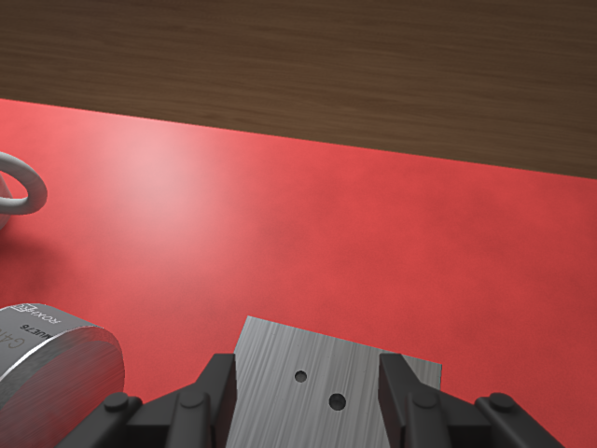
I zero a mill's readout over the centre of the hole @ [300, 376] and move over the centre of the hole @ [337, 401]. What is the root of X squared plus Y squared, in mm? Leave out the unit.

19

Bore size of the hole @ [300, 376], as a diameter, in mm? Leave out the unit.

5

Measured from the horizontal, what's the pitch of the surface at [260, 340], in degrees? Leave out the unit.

0

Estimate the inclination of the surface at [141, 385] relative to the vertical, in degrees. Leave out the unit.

90

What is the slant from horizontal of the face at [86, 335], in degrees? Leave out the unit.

66

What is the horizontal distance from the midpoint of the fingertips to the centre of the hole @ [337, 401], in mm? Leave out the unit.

25

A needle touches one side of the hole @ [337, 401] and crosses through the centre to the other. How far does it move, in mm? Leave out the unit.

7

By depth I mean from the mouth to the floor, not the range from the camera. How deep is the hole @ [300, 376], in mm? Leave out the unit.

4

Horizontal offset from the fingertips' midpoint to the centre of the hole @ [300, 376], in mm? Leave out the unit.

31

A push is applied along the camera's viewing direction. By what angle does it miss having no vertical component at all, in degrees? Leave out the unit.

50

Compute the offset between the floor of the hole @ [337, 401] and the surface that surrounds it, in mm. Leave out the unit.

9

